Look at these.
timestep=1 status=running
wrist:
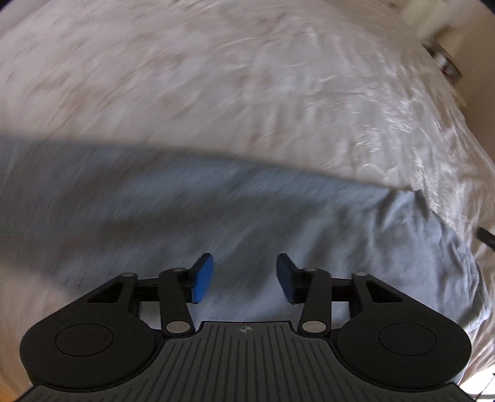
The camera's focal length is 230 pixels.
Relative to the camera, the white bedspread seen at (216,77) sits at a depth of 10.2 in.
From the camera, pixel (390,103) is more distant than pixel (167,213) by 7.5 in.
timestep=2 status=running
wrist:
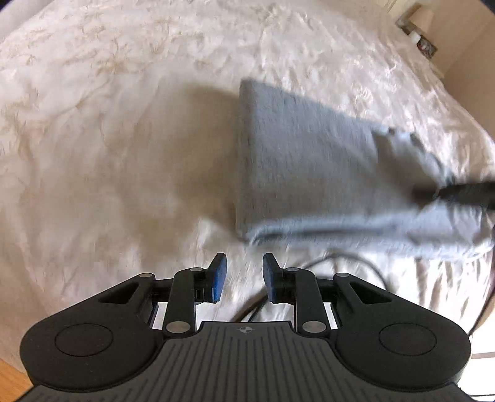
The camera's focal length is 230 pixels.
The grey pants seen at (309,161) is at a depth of 6.7 in.
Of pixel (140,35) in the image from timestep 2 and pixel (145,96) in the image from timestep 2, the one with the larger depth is pixel (140,35) in the image from timestep 2.
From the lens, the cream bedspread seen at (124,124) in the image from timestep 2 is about 7.5 in away.
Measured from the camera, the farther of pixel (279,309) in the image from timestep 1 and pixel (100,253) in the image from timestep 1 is pixel (279,309) in the image from timestep 1.
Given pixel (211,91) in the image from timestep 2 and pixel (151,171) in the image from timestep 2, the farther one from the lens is pixel (211,91) in the image from timestep 2.
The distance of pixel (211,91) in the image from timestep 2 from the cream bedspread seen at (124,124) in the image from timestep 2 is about 4.1 in.
